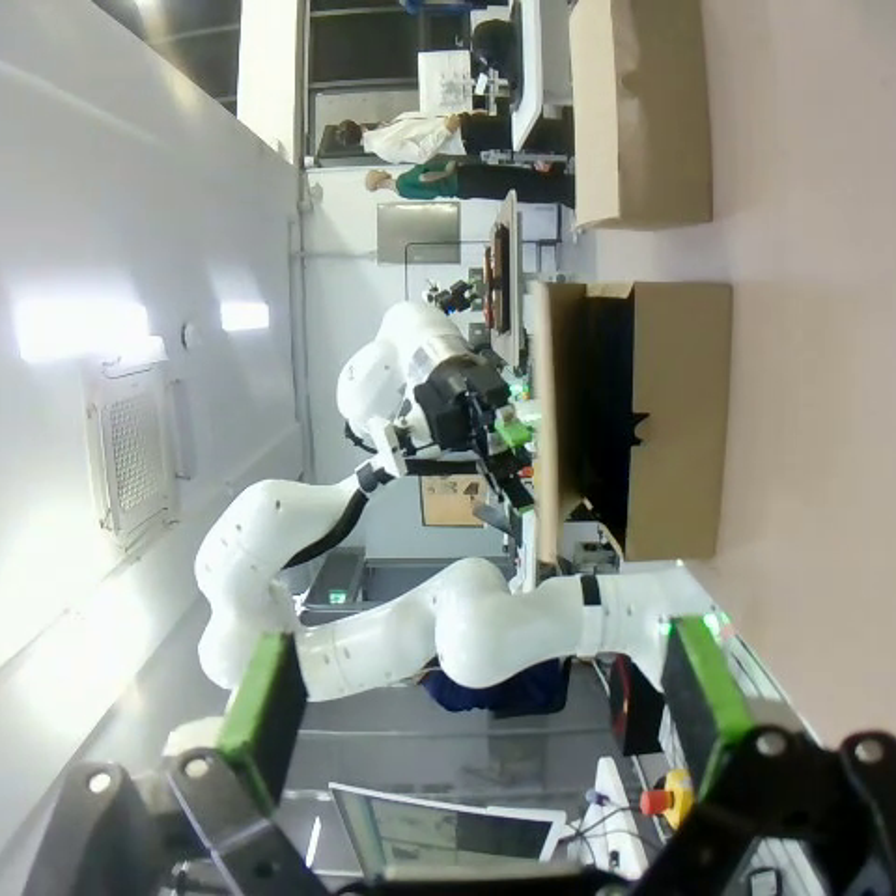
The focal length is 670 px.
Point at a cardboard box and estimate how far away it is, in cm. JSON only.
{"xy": [650, 363], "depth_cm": 52.2}
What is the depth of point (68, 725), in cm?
220.8
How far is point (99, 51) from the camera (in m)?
2.401
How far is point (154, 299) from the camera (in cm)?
319.1
